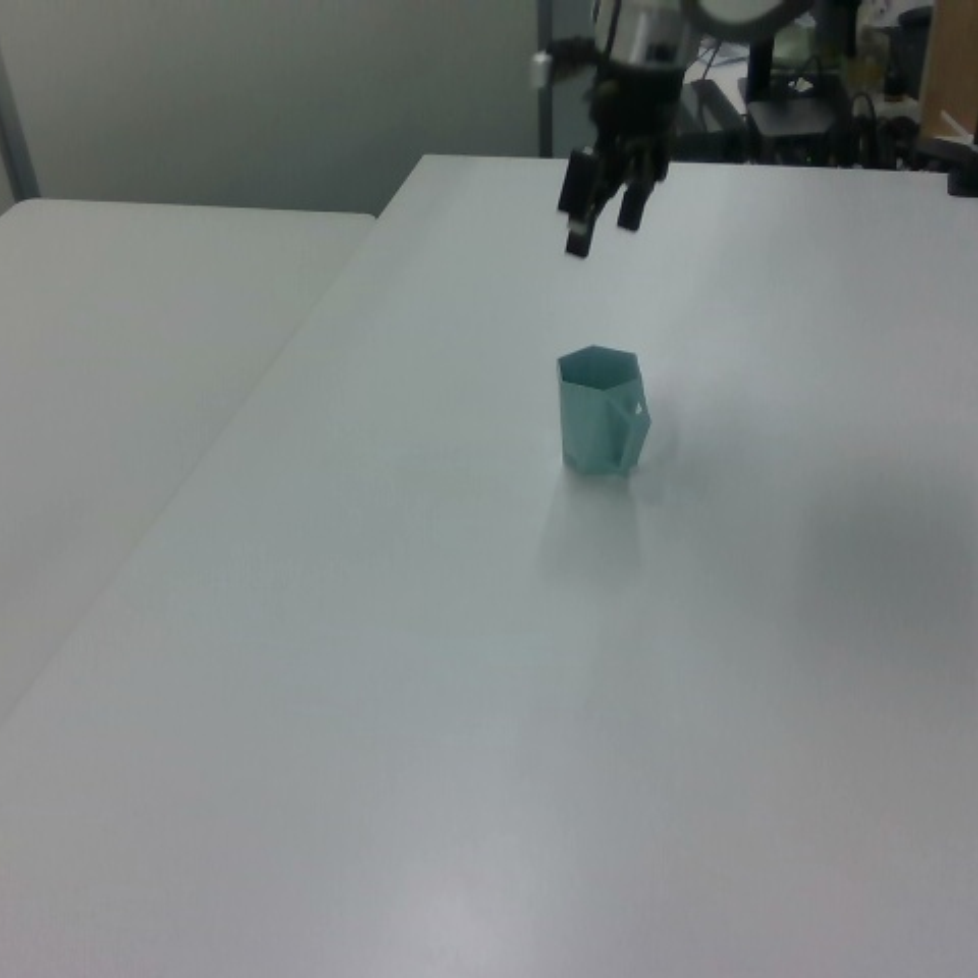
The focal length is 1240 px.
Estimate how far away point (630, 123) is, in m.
1.069
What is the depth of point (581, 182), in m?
1.079
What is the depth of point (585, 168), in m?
1.073
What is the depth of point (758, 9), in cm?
89.2
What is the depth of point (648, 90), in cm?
105.2
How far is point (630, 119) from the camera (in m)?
1.067
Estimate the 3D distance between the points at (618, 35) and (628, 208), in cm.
19.4
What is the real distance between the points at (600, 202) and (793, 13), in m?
0.248
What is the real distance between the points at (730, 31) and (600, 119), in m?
0.181
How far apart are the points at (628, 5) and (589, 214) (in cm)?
17.6
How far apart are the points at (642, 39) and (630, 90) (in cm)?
4.5
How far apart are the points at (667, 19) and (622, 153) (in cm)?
12.3
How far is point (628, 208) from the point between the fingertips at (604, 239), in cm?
4.7
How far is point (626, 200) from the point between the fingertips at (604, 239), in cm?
5.0
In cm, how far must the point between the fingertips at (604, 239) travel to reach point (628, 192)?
5.5
